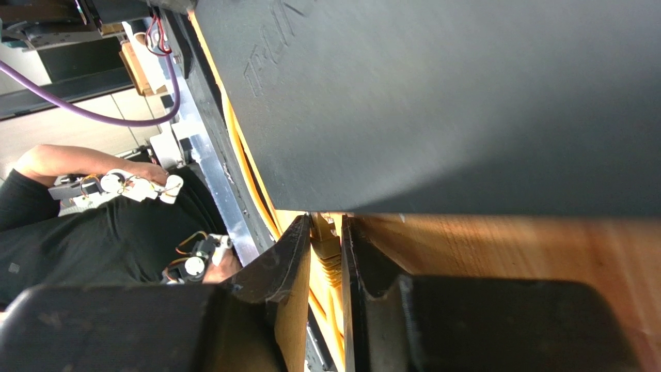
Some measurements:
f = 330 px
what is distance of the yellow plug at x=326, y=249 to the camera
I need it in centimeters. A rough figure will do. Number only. 14
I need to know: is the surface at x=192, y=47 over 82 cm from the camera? no
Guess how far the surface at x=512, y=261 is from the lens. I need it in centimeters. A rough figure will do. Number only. 8
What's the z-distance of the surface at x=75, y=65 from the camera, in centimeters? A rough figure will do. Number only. 333
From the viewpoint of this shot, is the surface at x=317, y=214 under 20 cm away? yes
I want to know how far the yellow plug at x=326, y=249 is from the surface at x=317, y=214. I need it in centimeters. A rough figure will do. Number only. 2
